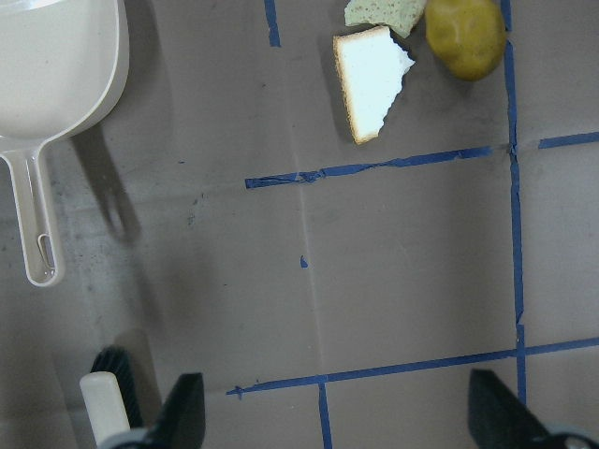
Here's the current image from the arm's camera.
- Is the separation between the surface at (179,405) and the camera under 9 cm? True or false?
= false
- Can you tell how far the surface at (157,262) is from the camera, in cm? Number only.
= 47.8
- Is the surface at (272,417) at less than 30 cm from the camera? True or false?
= false
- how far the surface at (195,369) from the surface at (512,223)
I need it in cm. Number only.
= 39.6
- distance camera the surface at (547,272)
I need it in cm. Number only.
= 49.2
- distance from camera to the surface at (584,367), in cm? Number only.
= 51.6
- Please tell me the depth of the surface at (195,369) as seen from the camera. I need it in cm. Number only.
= 50.5
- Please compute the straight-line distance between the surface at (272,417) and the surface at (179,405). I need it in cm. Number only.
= 43.6
